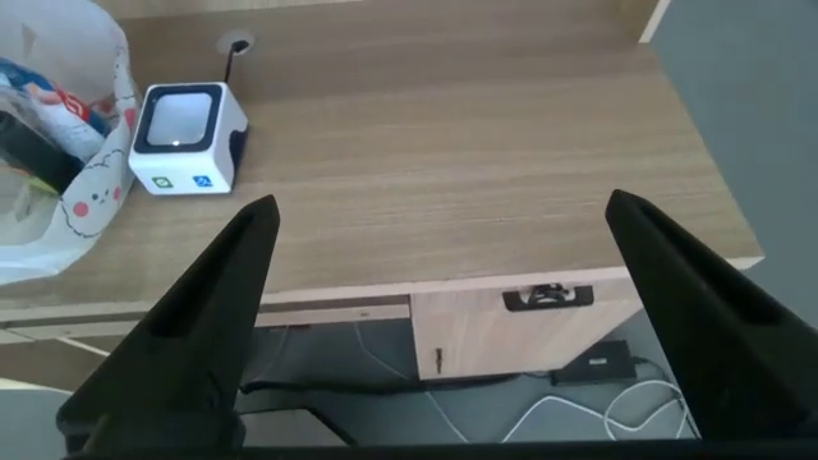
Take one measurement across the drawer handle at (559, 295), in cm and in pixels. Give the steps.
Physical size ≈ 10.6 cm
Edges: (504, 301), (592, 292)
Size in the image = √((592 − 504)² + (301 − 292)²) = 88 px
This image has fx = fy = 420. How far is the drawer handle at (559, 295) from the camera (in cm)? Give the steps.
Depth = focal length × physical size / size in the image = 420 × 10.6 / 88 = 50.6 cm
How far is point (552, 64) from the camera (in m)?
0.577
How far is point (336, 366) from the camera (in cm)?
106.7
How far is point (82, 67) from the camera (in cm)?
53.1
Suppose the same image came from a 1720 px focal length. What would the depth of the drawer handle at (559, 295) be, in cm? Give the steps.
Depth = focal length × physical size / size in the image = 1720 × 10.6 / 88 = 207.2 cm
